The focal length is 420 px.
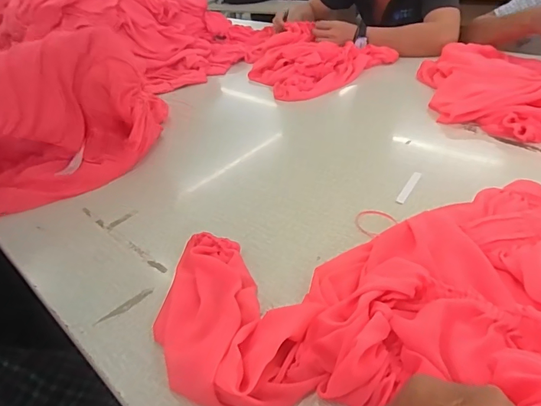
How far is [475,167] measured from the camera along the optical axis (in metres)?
0.717

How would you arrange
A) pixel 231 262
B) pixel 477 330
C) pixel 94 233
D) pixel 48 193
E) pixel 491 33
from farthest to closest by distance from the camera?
1. pixel 491 33
2. pixel 48 193
3. pixel 94 233
4. pixel 231 262
5. pixel 477 330

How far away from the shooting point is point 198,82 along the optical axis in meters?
1.103

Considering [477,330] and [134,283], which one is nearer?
[477,330]

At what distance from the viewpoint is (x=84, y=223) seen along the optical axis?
0.663 m

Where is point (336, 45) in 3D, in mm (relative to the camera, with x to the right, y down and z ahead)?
(171, -413, 1091)

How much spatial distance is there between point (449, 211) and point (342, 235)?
147 millimetres

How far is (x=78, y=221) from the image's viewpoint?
0.669m

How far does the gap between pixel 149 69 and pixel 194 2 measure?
264 millimetres

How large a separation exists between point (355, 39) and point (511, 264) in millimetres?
794

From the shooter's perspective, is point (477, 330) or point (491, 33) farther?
point (491, 33)

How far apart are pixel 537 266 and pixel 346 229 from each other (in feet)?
0.765

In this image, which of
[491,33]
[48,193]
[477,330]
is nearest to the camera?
[477,330]

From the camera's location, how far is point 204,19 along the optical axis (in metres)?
1.258

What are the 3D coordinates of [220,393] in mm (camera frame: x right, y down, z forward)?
(-49, 182, 412)

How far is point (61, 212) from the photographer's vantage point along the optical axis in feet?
2.274

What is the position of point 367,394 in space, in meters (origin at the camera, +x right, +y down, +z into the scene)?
(0.090, 0.178, 0.409)

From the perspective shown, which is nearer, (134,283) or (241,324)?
(241,324)

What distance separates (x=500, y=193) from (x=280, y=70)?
655mm

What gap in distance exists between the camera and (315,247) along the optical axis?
605 mm

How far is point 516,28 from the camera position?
3.126ft

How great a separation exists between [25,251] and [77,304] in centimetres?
15.0

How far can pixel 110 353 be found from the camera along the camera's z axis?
48.3 cm
